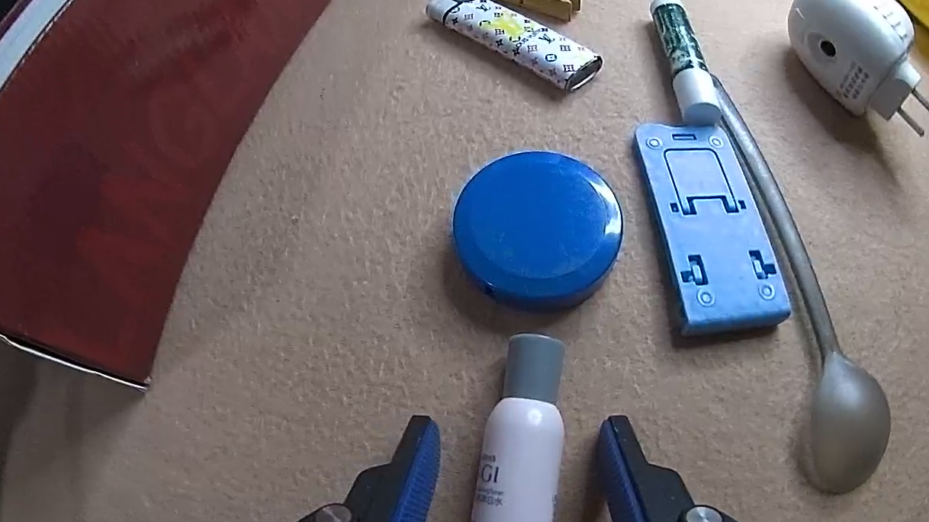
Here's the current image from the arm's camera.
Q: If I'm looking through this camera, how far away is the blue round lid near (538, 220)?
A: 13 centimeters
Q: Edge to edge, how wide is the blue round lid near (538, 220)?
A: 5 centimeters
